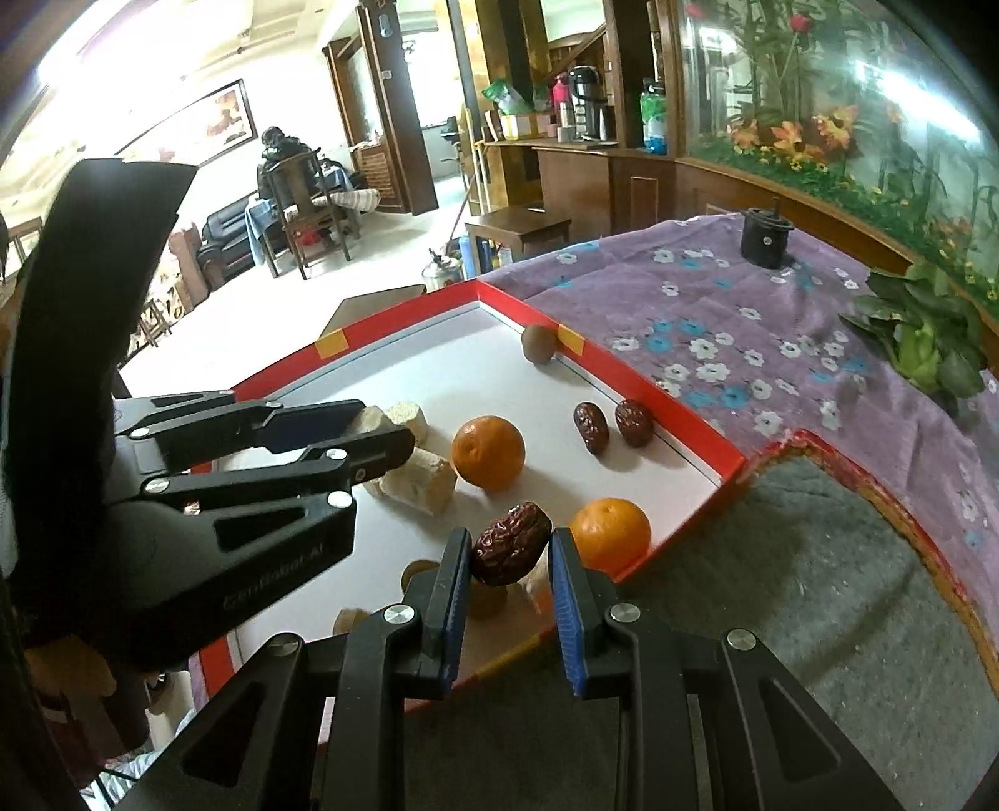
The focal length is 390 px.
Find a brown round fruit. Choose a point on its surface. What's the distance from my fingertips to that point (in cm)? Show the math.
Where the fingertips would meet: at (507, 549), depth: about 12.9 cm
Brown round fruit: at (539, 344), depth: about 24.4 cm
Ahead = object depth - fingertip depth = 24.4 - 12.9 = 11.5 cm
Right of the fingertips: about 2.2 cm
Down from the fingertips: about -10.1 cm
Straight-line distance = sqrt(ahead^2 + right^2 + down^2) = sqrt(11.5^2 + 2.2^2 + (-10.1)^2) = 15.5 cm
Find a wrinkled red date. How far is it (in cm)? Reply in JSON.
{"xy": [511, 553], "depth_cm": 11.1}
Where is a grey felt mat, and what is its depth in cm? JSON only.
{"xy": [812, 574], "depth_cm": 13.5}
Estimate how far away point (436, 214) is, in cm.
298.5
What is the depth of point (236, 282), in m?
2.957
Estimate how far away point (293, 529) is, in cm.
8.2
